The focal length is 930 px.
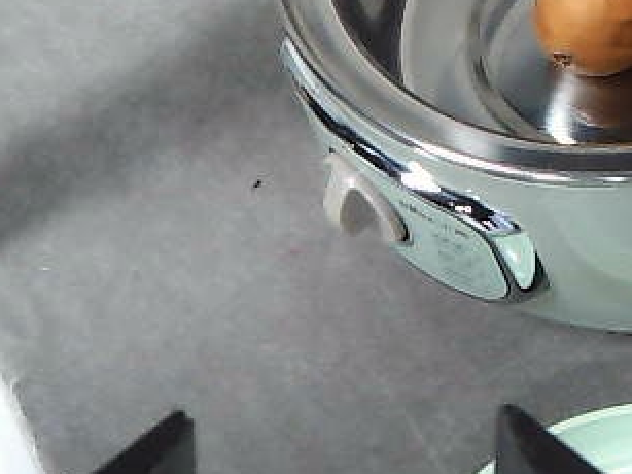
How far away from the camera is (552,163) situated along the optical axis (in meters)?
0.25

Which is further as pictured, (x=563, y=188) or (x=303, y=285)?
(x=303, y=285)

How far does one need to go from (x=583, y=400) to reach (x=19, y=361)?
26.0cm

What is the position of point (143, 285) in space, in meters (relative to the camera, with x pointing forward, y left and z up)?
(0.441, 0.081, -0.023)

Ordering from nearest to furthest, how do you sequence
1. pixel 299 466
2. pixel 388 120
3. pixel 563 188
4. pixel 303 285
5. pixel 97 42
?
1. pixel 563 188
2. pixel 388 120
3. pixel 299 466
4. pixel 303 285
5. pixel 97 42

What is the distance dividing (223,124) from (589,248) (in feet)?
0.78

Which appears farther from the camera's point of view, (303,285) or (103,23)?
(103,23)

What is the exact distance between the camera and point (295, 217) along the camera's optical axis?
42.7 centimetres

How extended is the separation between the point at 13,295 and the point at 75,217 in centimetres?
4.8

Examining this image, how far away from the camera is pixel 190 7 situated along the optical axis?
505 mm

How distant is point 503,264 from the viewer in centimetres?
29.2

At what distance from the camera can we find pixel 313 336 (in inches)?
15.71

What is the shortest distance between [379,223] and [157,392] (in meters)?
0.15

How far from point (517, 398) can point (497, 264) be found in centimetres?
8.9

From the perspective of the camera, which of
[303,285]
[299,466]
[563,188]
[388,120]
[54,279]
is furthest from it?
[54,279]

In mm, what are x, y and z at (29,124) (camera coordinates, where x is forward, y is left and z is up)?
(510, 155, 61)

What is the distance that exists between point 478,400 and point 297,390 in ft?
0.25

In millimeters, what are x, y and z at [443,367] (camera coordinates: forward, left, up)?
(374, -51, -53)

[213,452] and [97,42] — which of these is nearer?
[213,452]

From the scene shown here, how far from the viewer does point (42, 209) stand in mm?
482

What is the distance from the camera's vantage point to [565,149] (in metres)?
0.25

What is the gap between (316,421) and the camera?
0.38 metres

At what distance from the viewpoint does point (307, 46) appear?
29.8 centimetres
